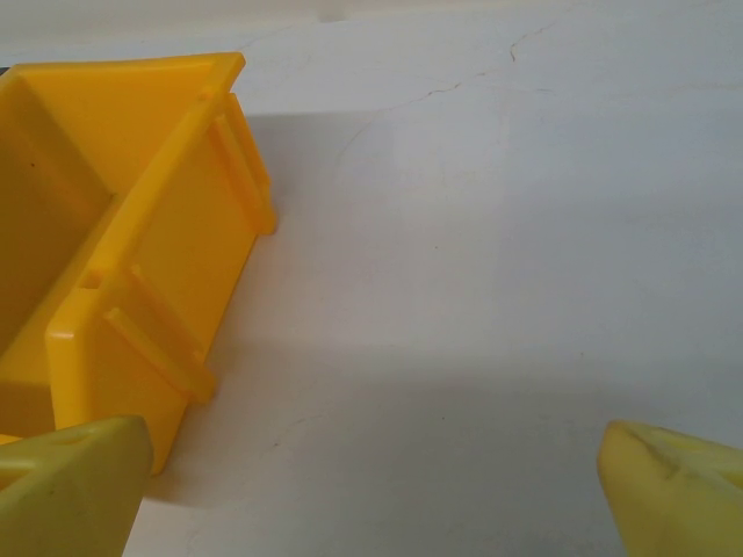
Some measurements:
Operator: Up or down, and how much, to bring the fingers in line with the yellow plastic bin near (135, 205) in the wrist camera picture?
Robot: 30 mm up.
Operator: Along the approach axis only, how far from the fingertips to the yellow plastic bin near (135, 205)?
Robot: ~63 mm.
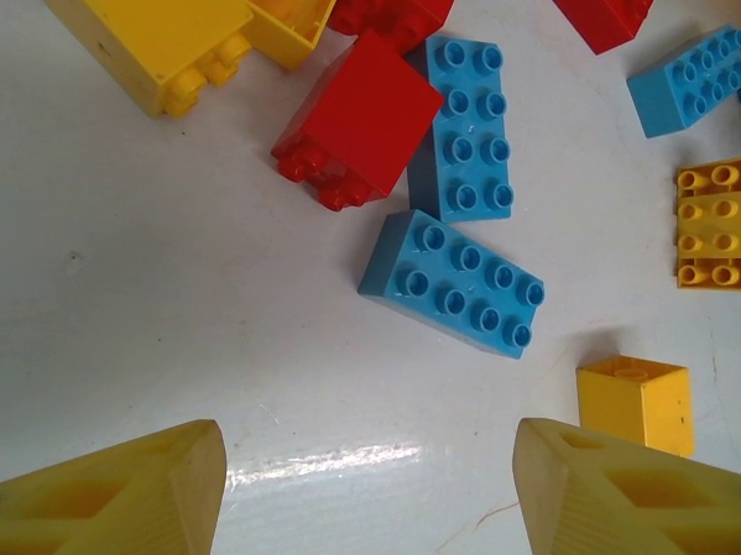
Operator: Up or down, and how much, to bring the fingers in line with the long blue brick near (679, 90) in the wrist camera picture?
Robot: 48 mm up.
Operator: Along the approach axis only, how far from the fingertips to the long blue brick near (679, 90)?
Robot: ~168 mm.
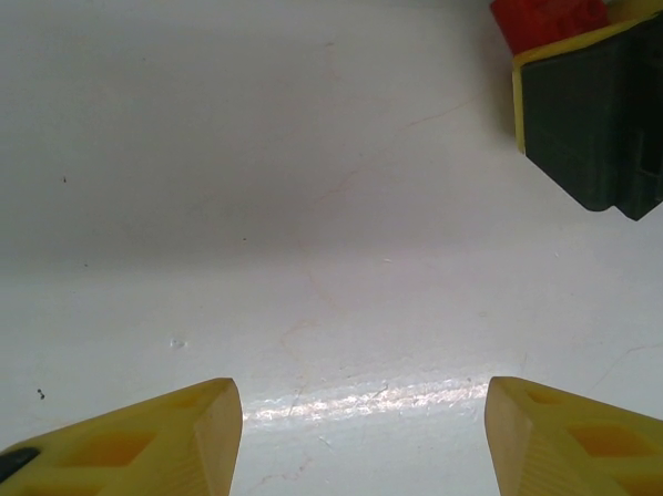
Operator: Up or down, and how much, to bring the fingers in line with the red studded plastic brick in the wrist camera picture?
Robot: 80 mm up.
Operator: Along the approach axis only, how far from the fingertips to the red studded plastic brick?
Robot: ~118 mm.
